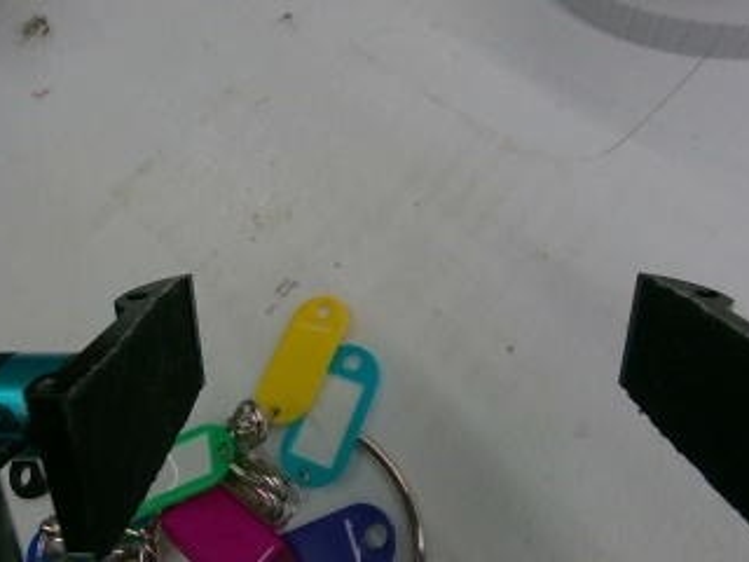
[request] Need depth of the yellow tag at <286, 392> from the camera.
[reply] Its depth is about 0.166 m.
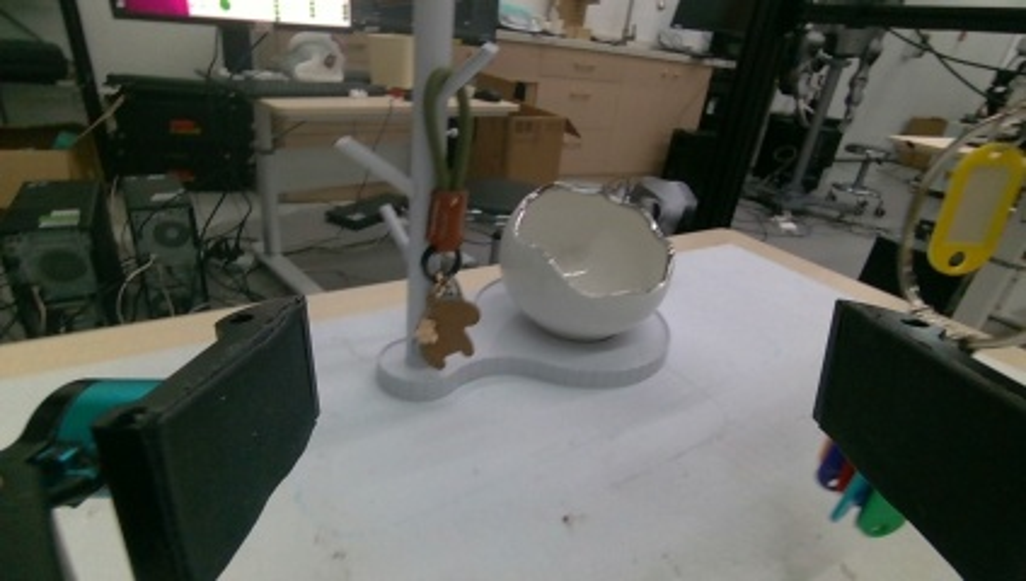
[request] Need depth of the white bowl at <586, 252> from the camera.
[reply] Its depth is about 0.462 m.
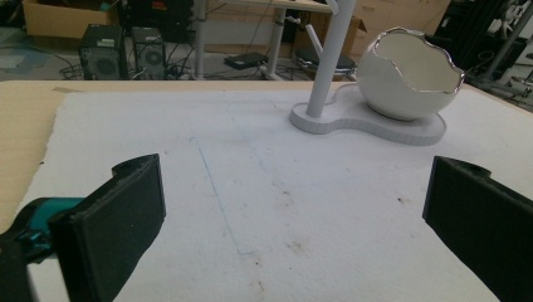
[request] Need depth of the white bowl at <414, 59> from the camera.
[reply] Its depth is about 0.408 m.
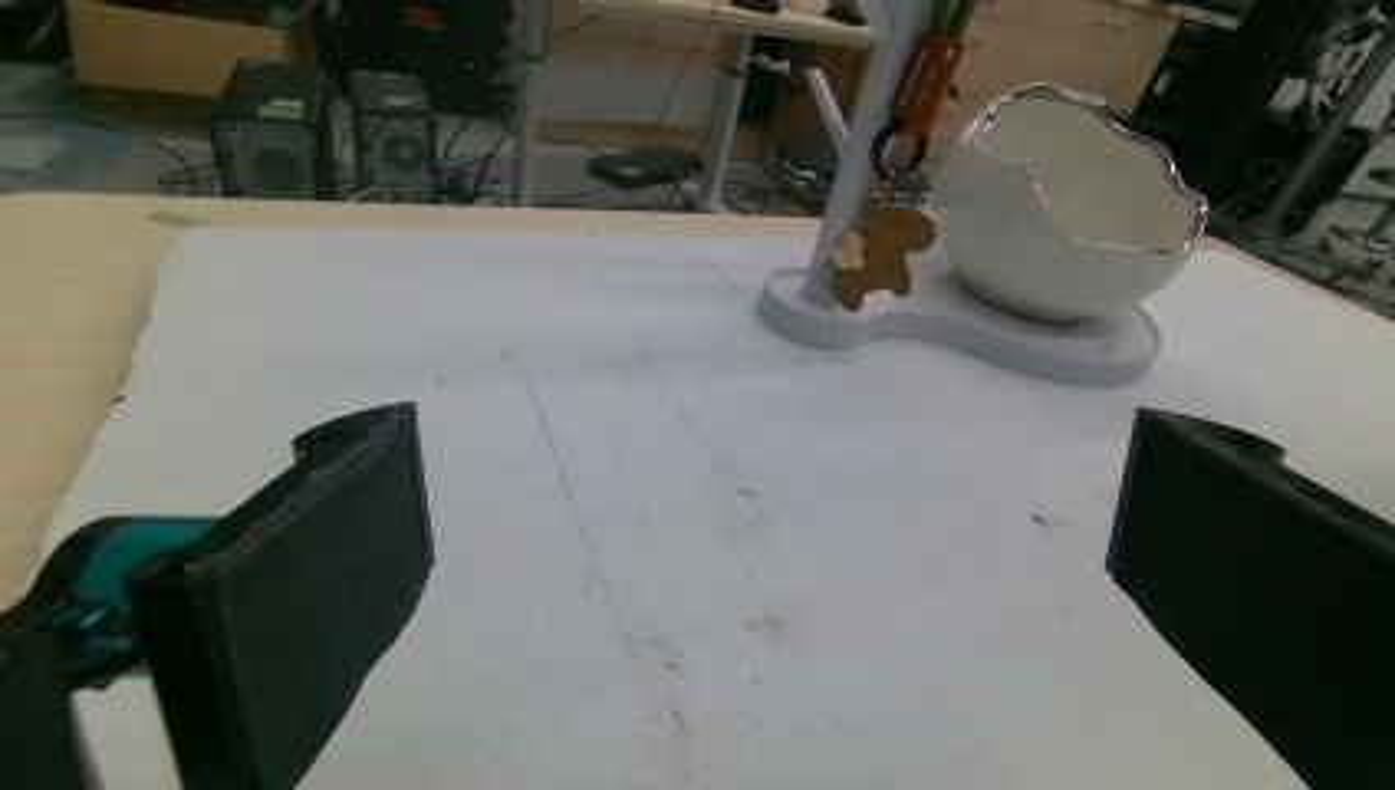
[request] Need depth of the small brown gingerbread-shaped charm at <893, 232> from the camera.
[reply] Its depth is about 0.320 m.
